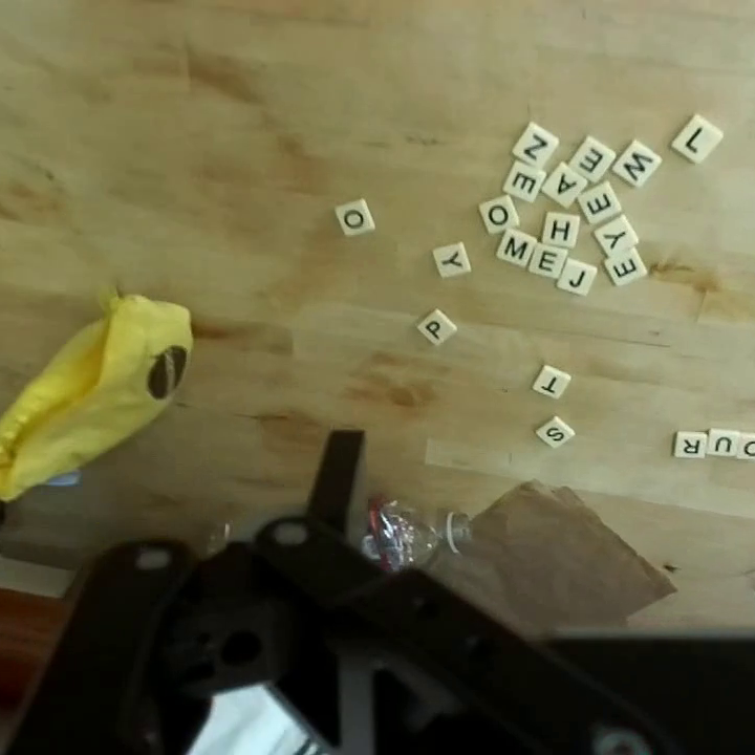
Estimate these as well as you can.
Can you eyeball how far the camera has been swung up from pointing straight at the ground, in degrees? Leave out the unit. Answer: 35
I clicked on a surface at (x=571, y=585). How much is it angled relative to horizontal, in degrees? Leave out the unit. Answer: 21
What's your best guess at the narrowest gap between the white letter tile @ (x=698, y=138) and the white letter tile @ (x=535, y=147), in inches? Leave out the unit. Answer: 2.3
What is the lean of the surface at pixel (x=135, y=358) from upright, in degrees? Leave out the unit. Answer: 33
